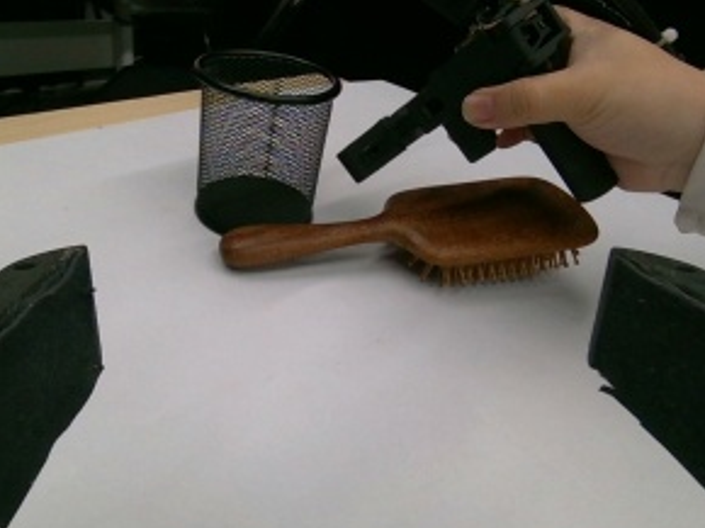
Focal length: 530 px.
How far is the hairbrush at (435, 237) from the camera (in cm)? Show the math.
Real size ≈ 23.7 cm
Edge pixels: (223, 261), (593, 220)
Size in the image = √((593 - 223)² + (261 - 220)²) = 372 px
Depth = focal length × real size / size in the image = 530 × 23.7 / 372 = 33.8 cm
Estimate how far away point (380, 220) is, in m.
0.332
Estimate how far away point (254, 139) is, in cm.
30.7
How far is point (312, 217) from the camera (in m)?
0.375
